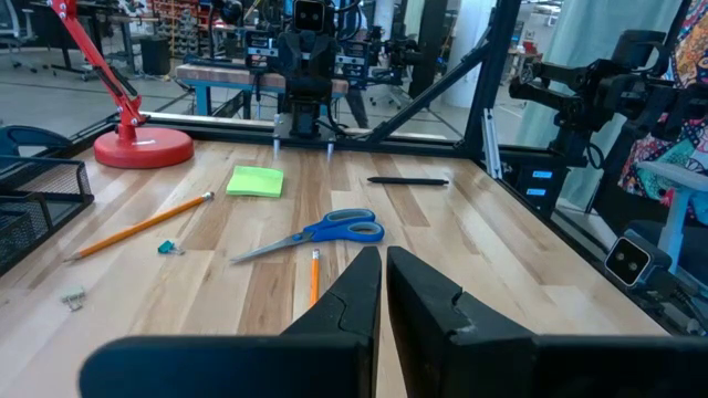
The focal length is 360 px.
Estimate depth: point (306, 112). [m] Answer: That's 0.710m.
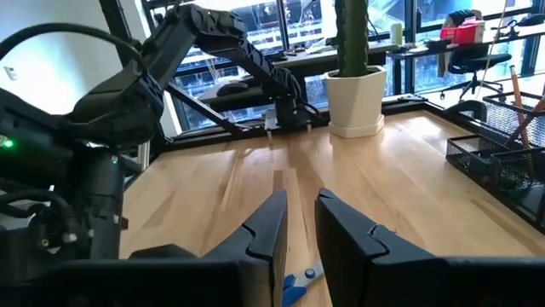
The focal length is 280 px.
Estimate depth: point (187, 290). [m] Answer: That's 0.035m.
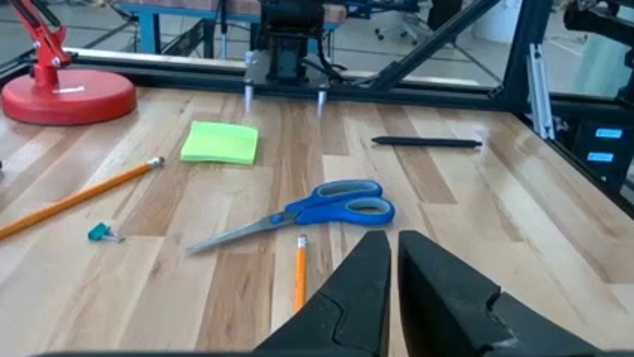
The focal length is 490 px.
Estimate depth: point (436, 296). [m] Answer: That's 0.074m.
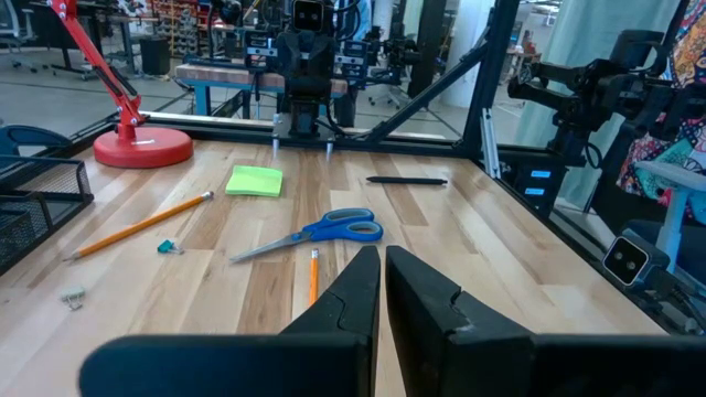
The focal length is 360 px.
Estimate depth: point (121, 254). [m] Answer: That's 0.361m.
